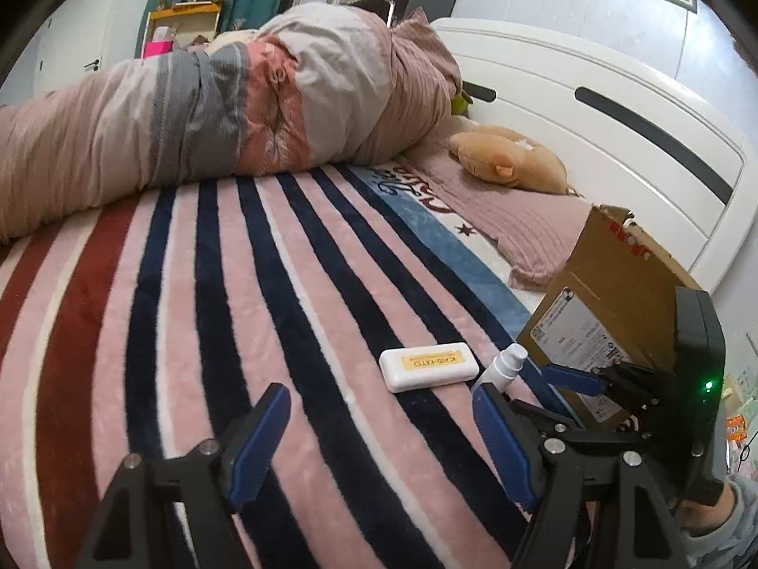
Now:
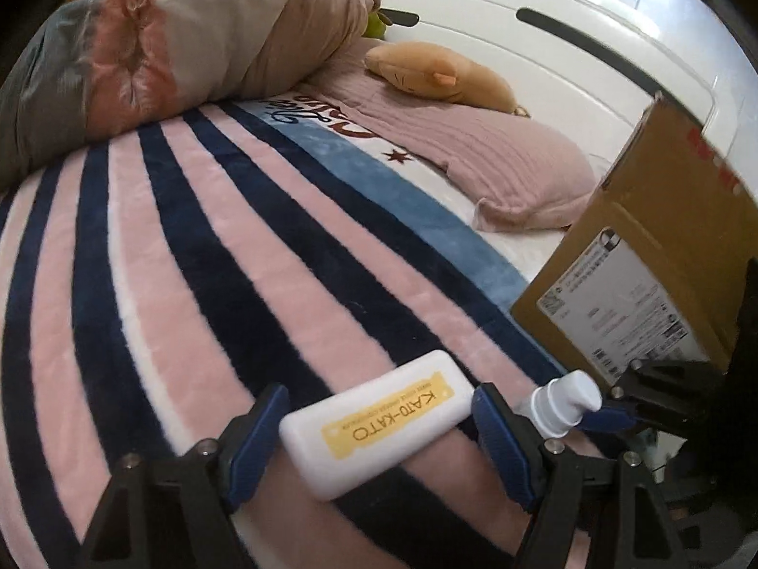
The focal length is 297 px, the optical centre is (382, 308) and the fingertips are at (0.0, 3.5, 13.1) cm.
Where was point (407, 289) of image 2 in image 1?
[453, 314]
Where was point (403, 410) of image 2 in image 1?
[439, 360]
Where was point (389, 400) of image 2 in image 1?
[433, 354]
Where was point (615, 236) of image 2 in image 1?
[571, 292]
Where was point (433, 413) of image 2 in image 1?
[453, 366]
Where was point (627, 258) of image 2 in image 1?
[579, 306]
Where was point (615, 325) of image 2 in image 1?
[575, 349]
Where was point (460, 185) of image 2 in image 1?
[504, 254]
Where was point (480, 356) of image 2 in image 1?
[488, 357]
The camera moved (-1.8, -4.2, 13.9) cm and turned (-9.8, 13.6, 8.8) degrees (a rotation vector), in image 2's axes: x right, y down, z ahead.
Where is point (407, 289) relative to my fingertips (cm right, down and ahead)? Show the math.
Match in image 1: (453, 314)
Lens distortion: small
Without the rotation = (453, 314) rotated by (9.8, -13.6, -8.8) degrees = (378, 258)
Disparity in y = 258 − 289 = -31 px
Pixels from centre = 258 − 308 = -50 px
Depth = (focal length × move down − pixels from centre × move ahead) ÷ disparity = (297 × (-4.2) − (-50) × 13.9) ÷ (-31) = (-1247.4 − (-695)) ÷ (-31) = -552.4 ÷ (-31) = 17.8 cm
Right of the camera = (x − centre x) × depth ÷ focal length = (407 − 382) × 17.8 ÷ 297 = 1.5 cm
Down from the camera = (y − centre y) × depth ÷ focal length = (289 − 308) × 17.8 ÷ 297 = -1.1 cm
From the fingertips = (right, down, depth) − fingertips = (1.5, -1.1, 17.8) − (0.0, 3.5, 13.1) = (1.5, -4.6, 4.7) cm
Between the fingers? no
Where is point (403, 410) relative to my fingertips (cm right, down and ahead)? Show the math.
Match in image 1: (439, 360)
Lens distortion: small
Without the rotation = (439, 360) rotated by (9.8, -13.6, -8.8) degrees = (371, 304)
Disparity in y = 304 − 410 = -106 px
Pixels from centre = 304 − 308 = -4 px
Depth = (focal length × move down − pixels from centre × move ahead) ÷ disparity = (297 × (-4.2) − (-4) × 13.9) ÷ (-106) = (-1247.4 − (-55.6)) ÷ (-106) = -1191.8 ÷ (-106) = 11.2 cm
Right of the camera ≈ 0.8 cm
Down from the camera ≈ 4.0 cm
From the fingertips = (right, down, depth) − fingertips = (0.8, 4.0, 11.2) − (0.0, 3.5, 13.1) = (0.8, 0.5, -1.9) cm
Between the fingers? yes
